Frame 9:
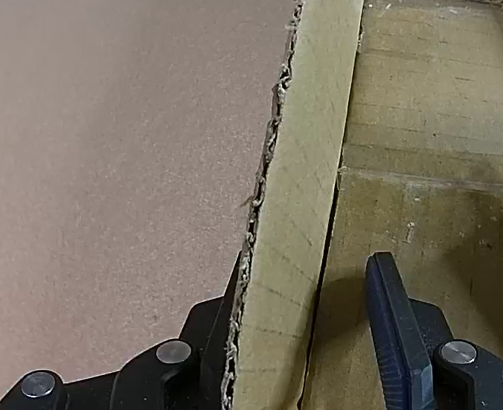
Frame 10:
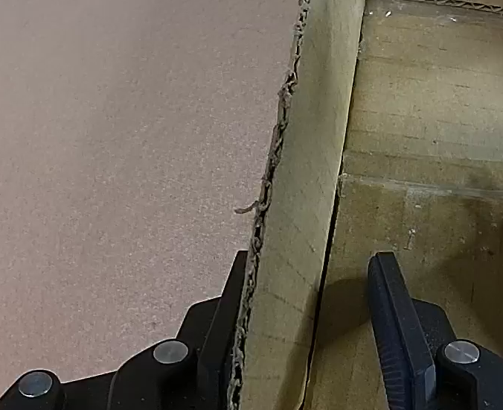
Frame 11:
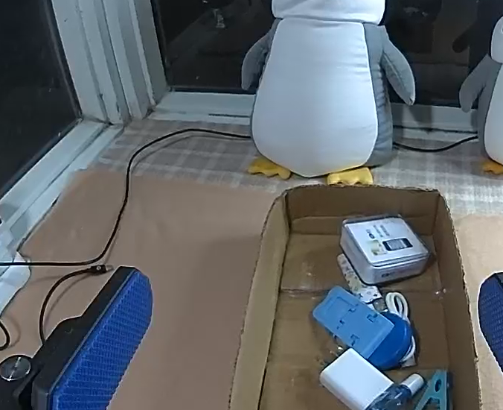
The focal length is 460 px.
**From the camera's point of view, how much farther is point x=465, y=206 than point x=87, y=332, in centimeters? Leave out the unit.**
40.1

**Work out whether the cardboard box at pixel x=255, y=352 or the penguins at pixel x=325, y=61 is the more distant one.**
penguins

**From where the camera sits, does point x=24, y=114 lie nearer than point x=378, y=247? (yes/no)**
No.

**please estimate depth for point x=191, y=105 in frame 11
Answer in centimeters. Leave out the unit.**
73.1

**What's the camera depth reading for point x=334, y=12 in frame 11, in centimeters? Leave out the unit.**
46.2

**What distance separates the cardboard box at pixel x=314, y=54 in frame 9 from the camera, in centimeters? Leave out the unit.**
10.5

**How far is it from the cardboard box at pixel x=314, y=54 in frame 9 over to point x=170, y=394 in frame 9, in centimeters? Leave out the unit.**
8.1

